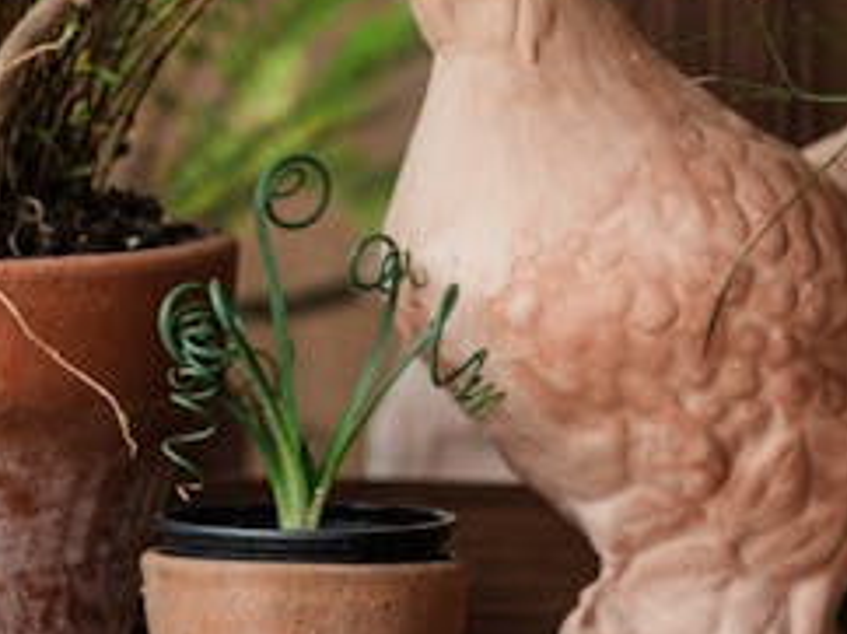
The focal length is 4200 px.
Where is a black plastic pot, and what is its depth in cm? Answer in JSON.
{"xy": [313, 544], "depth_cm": 121.2}
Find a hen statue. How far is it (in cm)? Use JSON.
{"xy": [670, 369], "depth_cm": 125.2}
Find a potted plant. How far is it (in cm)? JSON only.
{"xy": [306, 562], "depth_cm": 120.7}
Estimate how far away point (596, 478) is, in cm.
126.8
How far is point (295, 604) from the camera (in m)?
1.199
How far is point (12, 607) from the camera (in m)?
1.248
